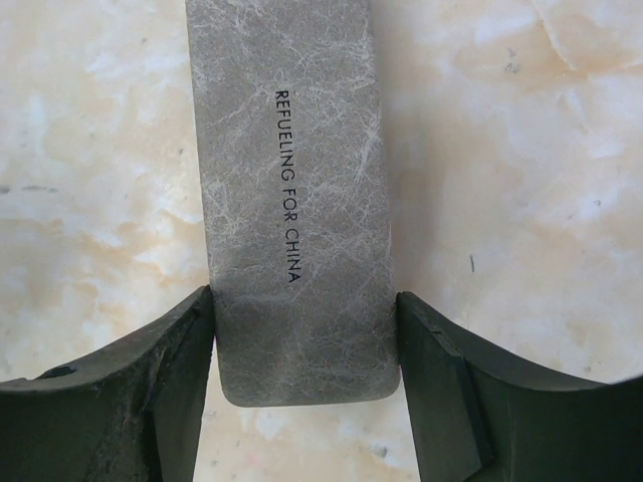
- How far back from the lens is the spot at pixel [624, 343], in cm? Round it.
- 16 centimetres
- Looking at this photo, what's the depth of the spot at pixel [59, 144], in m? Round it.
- 0.19 metres
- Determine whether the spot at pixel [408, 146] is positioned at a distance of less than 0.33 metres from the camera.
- yep
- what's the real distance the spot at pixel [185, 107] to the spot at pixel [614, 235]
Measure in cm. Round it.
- 19 centimetres
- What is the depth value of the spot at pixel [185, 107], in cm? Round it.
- 18 centimetres
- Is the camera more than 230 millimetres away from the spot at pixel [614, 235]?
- nope
